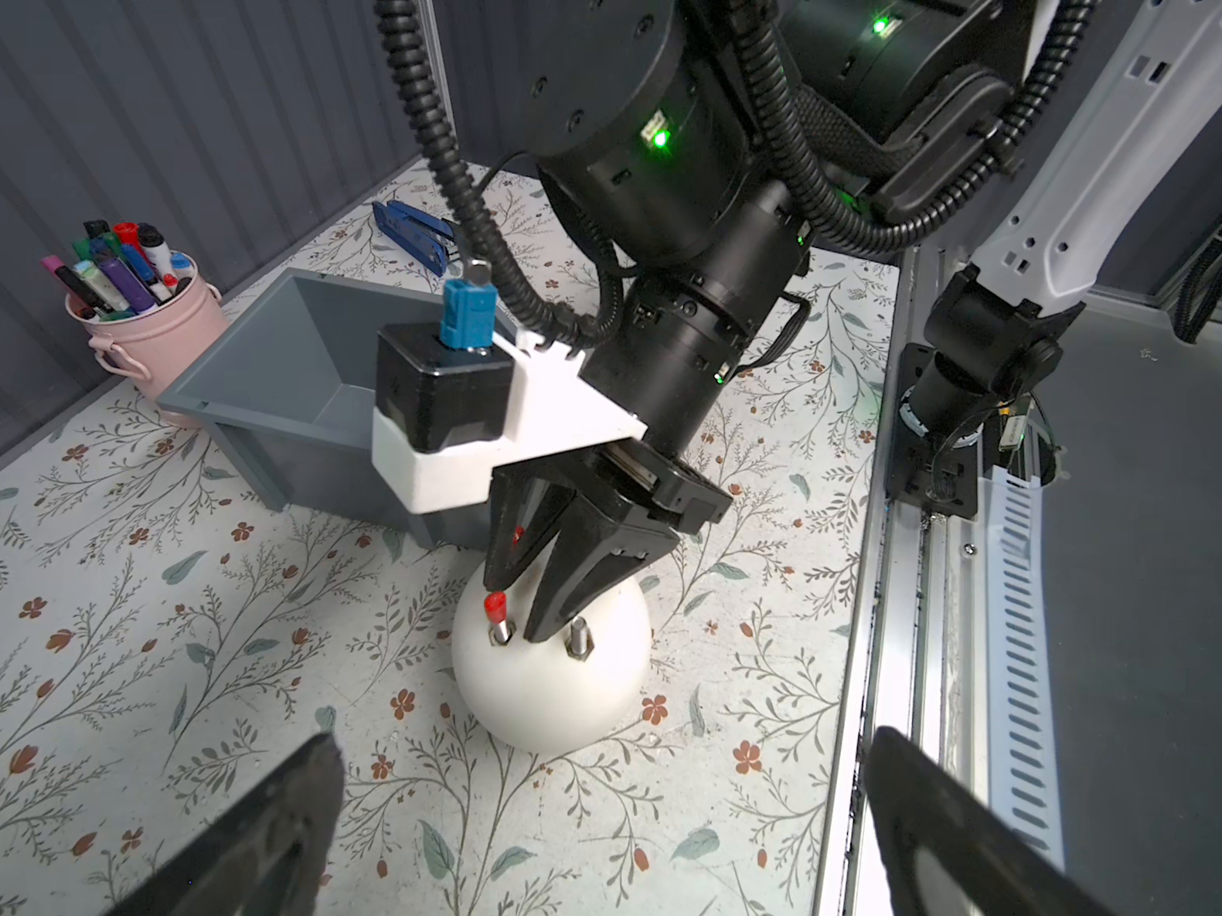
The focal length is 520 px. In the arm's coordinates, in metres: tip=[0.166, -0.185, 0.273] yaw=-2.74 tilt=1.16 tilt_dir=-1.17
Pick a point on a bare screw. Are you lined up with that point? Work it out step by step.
Bare screw: pixel (577, 637)
Spot straight below the gripper: (596, 870)
Offset right in the image ≈ -0.009 m
Offset up in the image ≈ 0.080 m
Image right, in the arm's axes = (cos(yaw), sin(yaw)) = (cos(-2.74), sin(-2.74)) = (-0.920, -0.391)
Image up, in the arm's axes = (-sin(yaw), cos(yaw)) = (0.391, -0.920)
Move = offset right × image right + offset up × image up = -0.009 × (-0.920, -0.391) + 0.080 × (0.391, -0.920) = (0.040, -0.070) m
New position = tip + move = (0.166, -0.185) + (0.040, -0.070) = (0.206, -0.255) m
Distance to move = √(0.040² + (-0.070)²) = 0.081 m
Lined up (within 0.02 m)? 0.081 ≥ 0.02, so no
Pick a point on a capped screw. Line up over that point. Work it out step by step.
Capped screw: pixel (500, 631)
Spot straight below the gripper: (596, 870)
Offset right in the image ≈ -0.048 m
Offset up in the image ≈ 0.082 m
Image right, in the arm's axes = (cos(yaw), sin(yaw)) = (cos(-2.74), sin(-2.74)) = (-0.920, -0.391)
Image up, in the arm's axes = (-sin(yaw), cos(yaw)) = (0.391, -0.920)
Move = offset right × image right + offset up × image up = -0.048 × (-0.920, -0.391) + 0.082 × (0.391, -0.920) = (0.076, -0.057) m
New position = tip + move = (0.166, -0.185) + (0.076, -0.057) = (0.242, -0.242) m
Distance to move = √(0.076² + (-0.057)²) = 0.095 m
Lined up before moving (within 0.02 m)? 0.095 ≥ 0.02, so no
